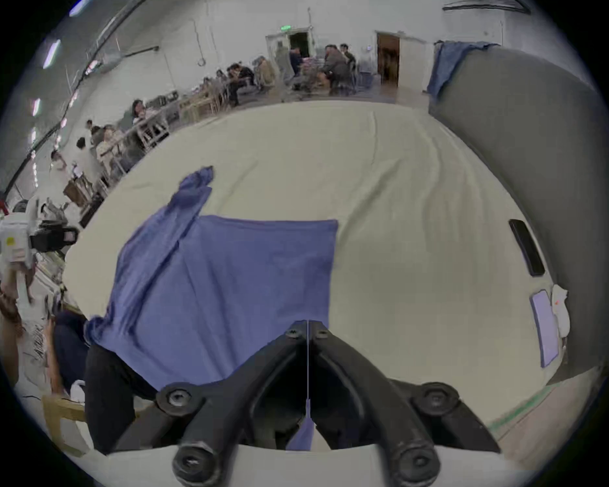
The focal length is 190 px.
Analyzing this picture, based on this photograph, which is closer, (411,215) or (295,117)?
(411,215)

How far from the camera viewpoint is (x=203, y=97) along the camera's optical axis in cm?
353.0

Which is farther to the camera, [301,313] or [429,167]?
[429,167]

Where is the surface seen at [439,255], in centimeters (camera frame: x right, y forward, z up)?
(24.2, 27.4, -2.2)

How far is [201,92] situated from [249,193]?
5721 millimetres

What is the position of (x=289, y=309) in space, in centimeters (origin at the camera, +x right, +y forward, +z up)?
(-2.2, 25.6, -9.5)

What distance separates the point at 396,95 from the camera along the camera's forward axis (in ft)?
11.019

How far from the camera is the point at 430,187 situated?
37.9 centimetres

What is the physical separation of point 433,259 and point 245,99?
207.00 inches

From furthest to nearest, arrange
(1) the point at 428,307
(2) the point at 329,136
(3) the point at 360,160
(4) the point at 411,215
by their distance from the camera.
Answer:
(2) the point at 329,136 → (3) the point at 360,160 → (4) the point at 411,215 → (1) the point at 428,307

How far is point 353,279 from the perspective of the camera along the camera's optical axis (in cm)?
27.5

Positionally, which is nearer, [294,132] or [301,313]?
[301,313]

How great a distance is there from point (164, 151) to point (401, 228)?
1305 mm

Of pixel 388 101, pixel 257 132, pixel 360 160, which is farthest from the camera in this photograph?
pixel 388 101

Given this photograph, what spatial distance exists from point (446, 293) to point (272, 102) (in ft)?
14.513

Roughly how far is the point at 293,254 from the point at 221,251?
0.141m

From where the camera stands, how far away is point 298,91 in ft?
10.023

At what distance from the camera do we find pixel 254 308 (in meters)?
0.261

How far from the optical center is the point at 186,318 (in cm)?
25.7

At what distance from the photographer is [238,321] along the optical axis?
0.251 metres

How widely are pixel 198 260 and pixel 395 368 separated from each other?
14.90 inches

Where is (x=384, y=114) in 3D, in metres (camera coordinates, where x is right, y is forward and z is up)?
(0.410, 0.739, 0.662)

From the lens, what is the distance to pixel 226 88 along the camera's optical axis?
11.137 feet
